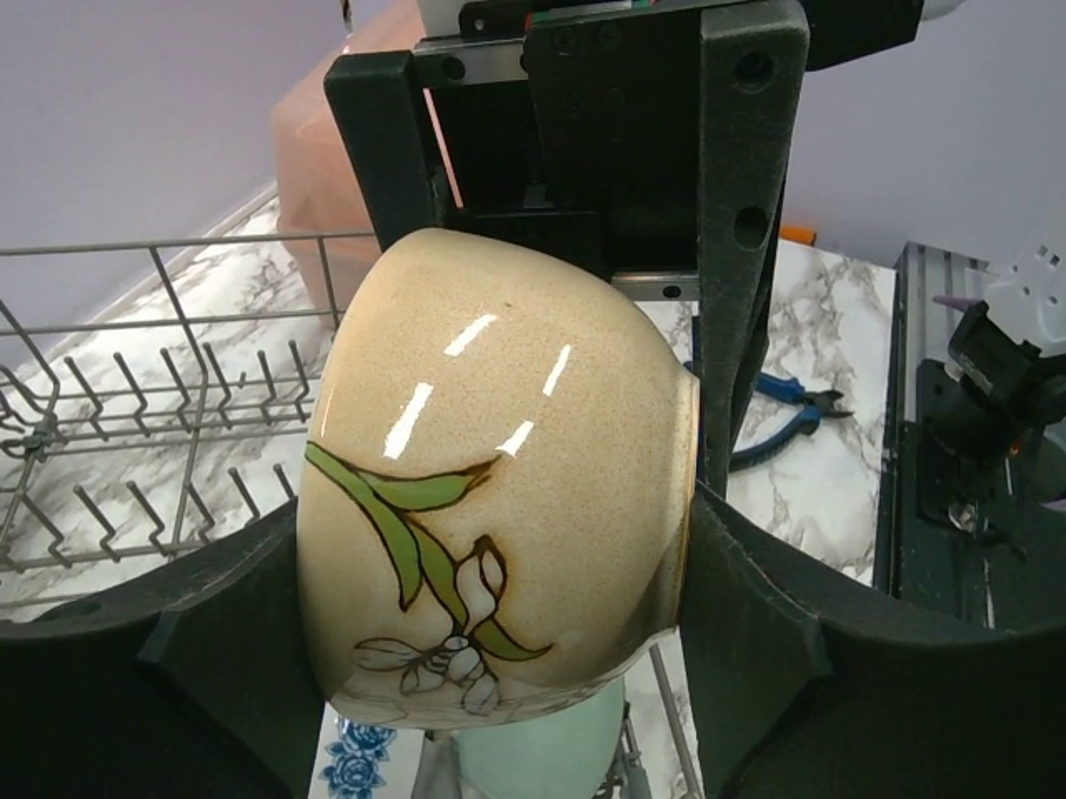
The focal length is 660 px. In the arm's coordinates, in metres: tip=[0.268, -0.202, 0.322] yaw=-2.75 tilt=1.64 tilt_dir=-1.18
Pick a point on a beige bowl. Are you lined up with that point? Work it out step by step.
Beige bowl: at (497, 486)
Going straight down, the gripper lands at: (509, 490)
Offset right in the picture: about -0.001 m
Offset up in the picture: about -0.024 m
Picture right, in the arm's axes = (cos(yaw), sin(yaw)) = (cos(-2.75), sin(-2.75)) = (-0.924, -0.382)
Picture up, in the arm's axes = (-sin(yaw), cos(yaw)) = (0.382, -0.924)
Move = offset right * picture right + offset up * picture up = -0.001 * (-0.924, -0.382) + (-0.024) * (0.382, -0.924) = (-0.008, 0.023) m
Goal = tip + move = (0.268, -0.202) + (-0.008, 0.023) = (0.260, -0.179) m
Distance to move = sqrt((-0.008)^2 + 0.023^2) = 0.024 m
Lined up (within 0.02 m)? 0.024 >= 0.02, so no
